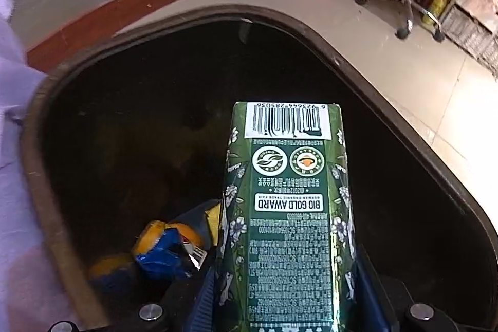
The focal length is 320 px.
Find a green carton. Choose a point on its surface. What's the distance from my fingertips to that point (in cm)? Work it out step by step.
Where the fingertips would meet: at (288, 255), depth ~ 13.1 cm
Green carton: at (290, 243), depth ~ 9.8 cm
Forward = object depth - fingertip depth = 9.8 - 13.1 = -3.3 cm
Right of the fingertips ~ 0.1 cm
Down from the fingertips ~ -1.3 cm
Total distance = sqrt(forward**2 + right**2 + down**2) = sqrt((-3.3)**2 + 0.1**2 + (-1.3)**2) = 3.5 cm
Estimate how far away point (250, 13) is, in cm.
21.1
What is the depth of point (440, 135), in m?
1.068
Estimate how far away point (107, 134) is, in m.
0.203
